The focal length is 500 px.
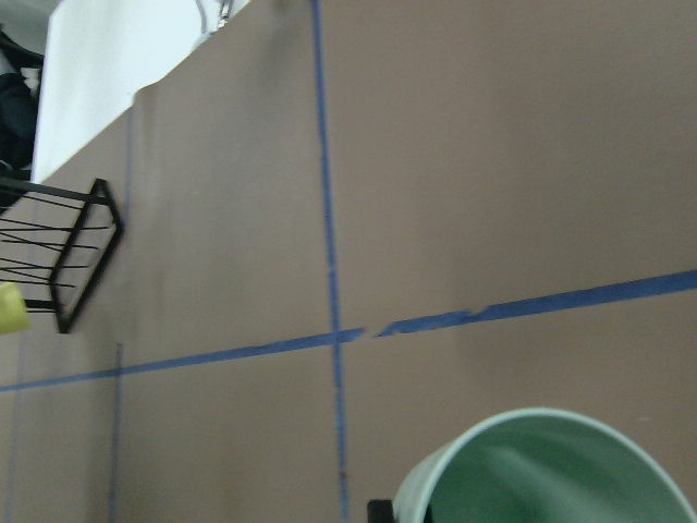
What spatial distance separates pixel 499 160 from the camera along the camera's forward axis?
34.8 cm

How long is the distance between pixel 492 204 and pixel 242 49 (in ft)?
1.259

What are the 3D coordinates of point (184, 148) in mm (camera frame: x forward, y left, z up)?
(644, 211, 142)

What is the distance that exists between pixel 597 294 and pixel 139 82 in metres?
1.000

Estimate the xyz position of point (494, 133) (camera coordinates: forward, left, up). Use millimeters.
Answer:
(353, -102, 89)

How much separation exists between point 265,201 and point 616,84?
331 mm

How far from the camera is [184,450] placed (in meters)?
0.556

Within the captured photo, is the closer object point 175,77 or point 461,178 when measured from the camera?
point 461,178

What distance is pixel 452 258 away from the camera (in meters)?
0.363

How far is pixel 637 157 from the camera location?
290mm

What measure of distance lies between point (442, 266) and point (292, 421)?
0.201m

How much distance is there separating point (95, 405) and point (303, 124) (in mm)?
516

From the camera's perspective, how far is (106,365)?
710 millimetres

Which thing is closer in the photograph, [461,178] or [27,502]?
[461,178]

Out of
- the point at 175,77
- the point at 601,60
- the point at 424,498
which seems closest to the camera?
the point at 424,498

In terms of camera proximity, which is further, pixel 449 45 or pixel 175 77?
pixel 175 77

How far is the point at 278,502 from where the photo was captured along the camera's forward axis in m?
0.448

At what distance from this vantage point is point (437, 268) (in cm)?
37.0

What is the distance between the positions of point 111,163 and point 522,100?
26.28 inches

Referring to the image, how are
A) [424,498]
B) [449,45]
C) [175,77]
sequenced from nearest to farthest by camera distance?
[424,498], [449,45], [175,77]

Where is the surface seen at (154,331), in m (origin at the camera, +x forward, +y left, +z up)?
(0.634, 0.246, -0.091)

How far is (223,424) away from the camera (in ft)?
1.689

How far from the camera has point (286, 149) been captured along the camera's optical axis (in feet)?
1.655
